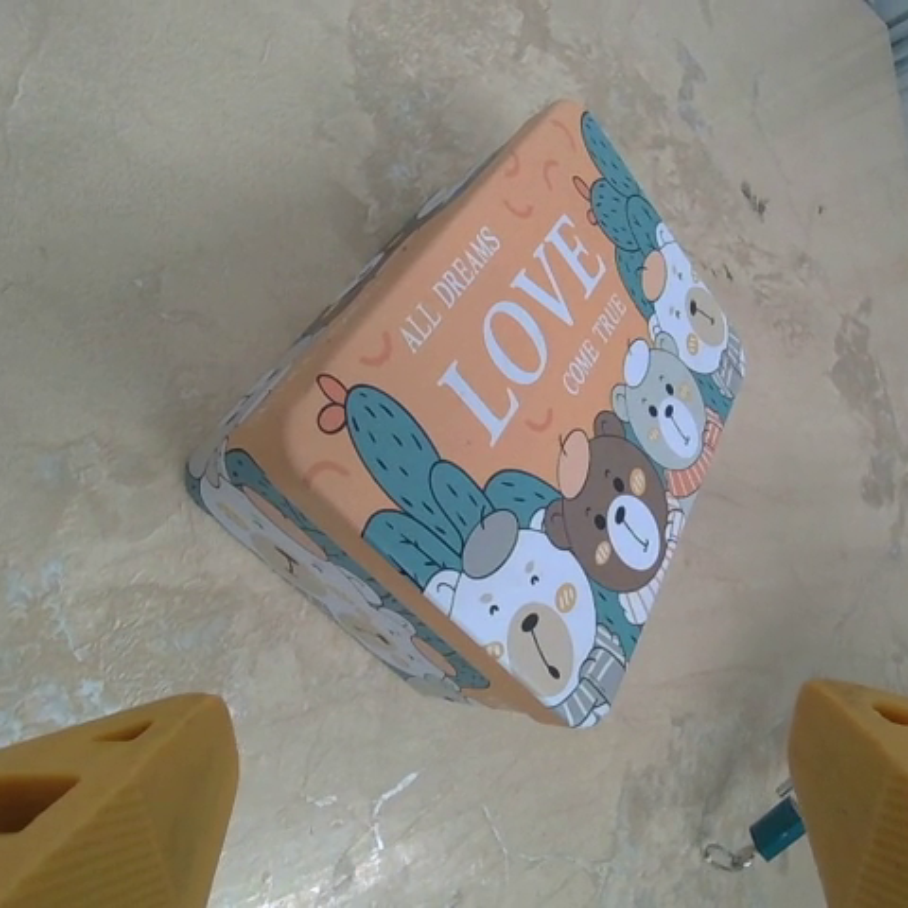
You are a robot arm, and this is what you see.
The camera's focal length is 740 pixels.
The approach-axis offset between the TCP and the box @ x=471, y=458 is 11.1 cm.
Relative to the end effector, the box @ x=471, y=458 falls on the left.
